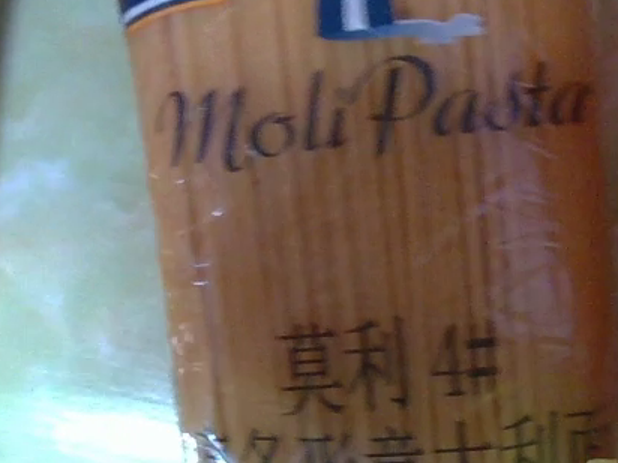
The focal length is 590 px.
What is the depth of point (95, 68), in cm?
12.0
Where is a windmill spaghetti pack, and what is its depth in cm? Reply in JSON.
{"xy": [363, 77], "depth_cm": 8.3}
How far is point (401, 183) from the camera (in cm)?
8.5
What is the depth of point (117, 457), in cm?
13.1
